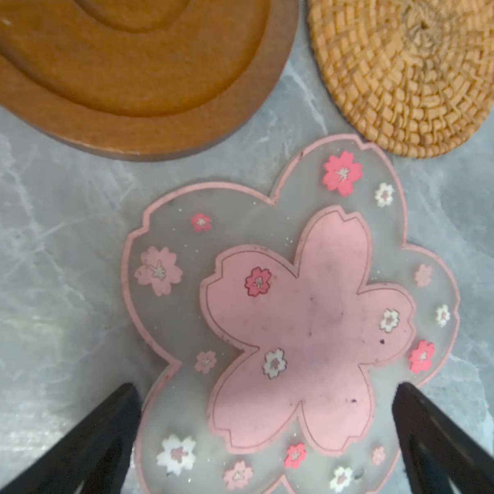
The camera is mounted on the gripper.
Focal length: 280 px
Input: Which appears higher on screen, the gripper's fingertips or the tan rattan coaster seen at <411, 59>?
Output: the tan rattan coaster seen at <411, 59>
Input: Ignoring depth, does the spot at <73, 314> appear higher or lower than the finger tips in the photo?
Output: higher
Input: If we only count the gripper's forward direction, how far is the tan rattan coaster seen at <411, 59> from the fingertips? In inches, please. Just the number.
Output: 3.1
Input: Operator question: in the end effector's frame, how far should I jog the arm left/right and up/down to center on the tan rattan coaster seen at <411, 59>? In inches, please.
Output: 2.5 right / 3.9 up
